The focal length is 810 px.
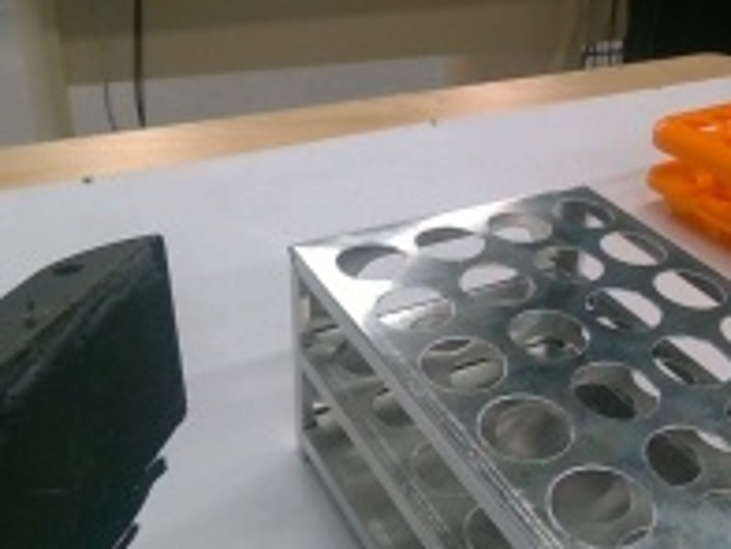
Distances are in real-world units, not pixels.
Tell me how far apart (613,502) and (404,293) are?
3.08 inches

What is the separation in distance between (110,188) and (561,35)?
1743 mm

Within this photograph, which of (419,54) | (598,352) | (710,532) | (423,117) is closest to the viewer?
(710,532)

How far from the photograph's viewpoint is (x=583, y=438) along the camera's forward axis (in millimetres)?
156

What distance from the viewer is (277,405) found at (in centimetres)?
27.7

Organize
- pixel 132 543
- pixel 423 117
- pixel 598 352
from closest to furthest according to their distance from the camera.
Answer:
pixel 598 352
pixel 132 543
pixel 423 117

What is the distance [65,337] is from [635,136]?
0.47 metres

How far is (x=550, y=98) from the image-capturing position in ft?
2.01

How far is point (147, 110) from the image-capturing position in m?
1.64

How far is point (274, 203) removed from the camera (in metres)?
0.40

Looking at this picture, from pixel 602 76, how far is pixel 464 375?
0.56 metres

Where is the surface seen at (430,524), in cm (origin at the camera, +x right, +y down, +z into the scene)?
(1.5, 5.4, 17.7)

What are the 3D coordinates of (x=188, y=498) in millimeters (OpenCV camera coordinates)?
(-49, 64, 243)

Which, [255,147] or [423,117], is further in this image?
[423,117]

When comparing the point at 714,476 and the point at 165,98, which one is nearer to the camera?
the point at 714,476

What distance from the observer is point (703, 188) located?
0.37 metres

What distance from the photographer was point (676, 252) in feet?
0.73

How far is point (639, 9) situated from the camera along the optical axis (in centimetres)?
151.6

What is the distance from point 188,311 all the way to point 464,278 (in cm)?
14.7

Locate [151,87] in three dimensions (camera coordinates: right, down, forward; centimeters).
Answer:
(-40.3, -35.9, 162.4)

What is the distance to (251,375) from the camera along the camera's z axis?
29.0 cm

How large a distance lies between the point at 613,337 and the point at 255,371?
0.472 feet

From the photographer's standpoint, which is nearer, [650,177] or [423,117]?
[650,177]
